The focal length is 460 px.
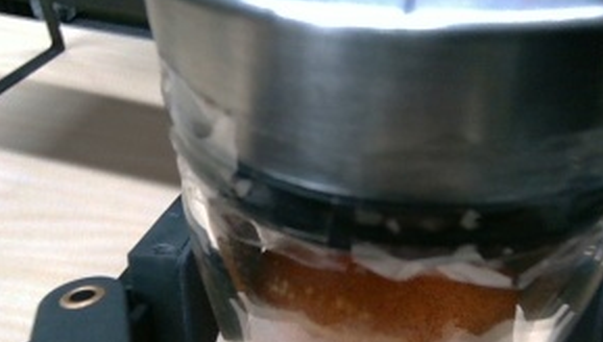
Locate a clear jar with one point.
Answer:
(412, 267)

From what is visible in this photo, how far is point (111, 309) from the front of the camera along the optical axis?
66 millimetres

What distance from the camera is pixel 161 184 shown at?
0.321 meters

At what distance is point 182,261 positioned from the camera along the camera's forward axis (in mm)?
75

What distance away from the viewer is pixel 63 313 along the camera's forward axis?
65mm

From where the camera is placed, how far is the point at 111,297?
0.225 feet

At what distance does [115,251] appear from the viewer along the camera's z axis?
0.910 feet
